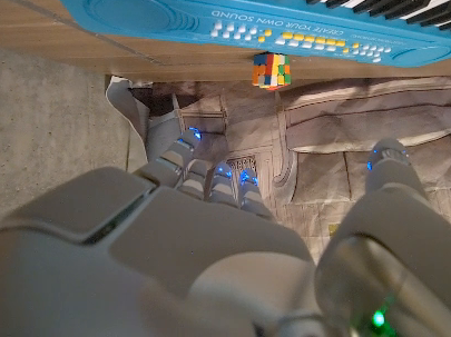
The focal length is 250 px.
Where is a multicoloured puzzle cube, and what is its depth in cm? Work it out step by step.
Pixel: (271, 73)
Opposite edges: (253, 71), (290, 71)
Apparent size = 290 − 253 = 37 px
True size ≈ 7.4 cm
Depth = focal length × true size / apparent size = 250 × 7.4 / 37 = 50.0 cm
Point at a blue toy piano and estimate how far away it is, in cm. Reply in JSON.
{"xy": [394, 1], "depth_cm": 20.0}
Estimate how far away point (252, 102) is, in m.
0.808
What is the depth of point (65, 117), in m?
0.607
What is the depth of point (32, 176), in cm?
52.9
